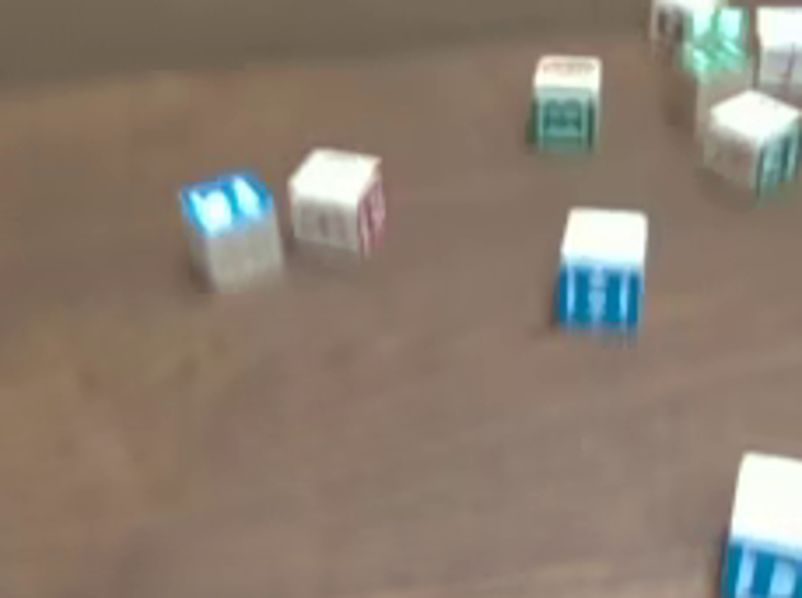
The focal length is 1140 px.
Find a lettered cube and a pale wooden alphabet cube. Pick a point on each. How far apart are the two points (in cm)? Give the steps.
Lettered cube: at (793, 494), depth ≈ 31.2 cm
Pale wooden alphabet cube: at (341, 176), depth ≈ 46.8 cm
Gap across the image ≈ 17.3 cm
Depth gap = 46.8 - 31.2 = 15.6 cm
Total distance = √(gap across the image² + depth gap²) = √(17.3² + 15.6²) = 23.3 cm
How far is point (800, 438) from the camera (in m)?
0.372
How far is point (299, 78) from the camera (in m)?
0.607
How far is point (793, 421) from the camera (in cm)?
38.0
